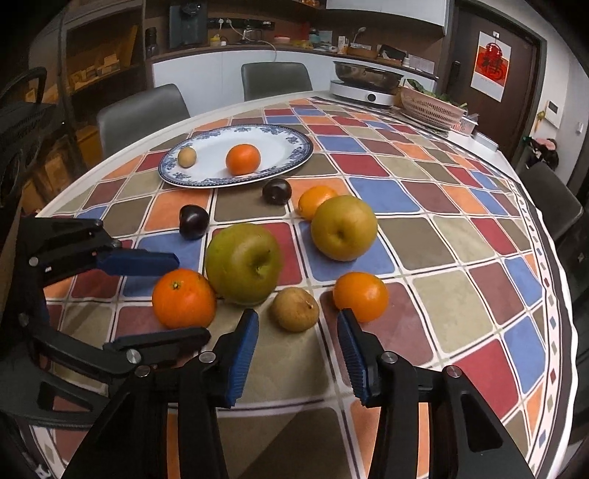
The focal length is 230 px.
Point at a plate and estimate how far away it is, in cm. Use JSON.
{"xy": [285, 148], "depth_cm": 29.8}
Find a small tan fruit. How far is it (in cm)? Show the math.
Pixel: (293, 308)
Edge pixels: (276, 295), (314, 325)
Apparent span = √((314 - 276)² + (325 - 295)²) = 48 px
Actual span ≈ 2.7 cm
Depth = focal length · actual span / apparent span = 230 · 2.7 / 48 = 12.9 cm
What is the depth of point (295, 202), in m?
0.221
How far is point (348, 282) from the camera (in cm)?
13.5
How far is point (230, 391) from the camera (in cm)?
6.3
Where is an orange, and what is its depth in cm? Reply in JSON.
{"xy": [363, 293], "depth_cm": 12.7}
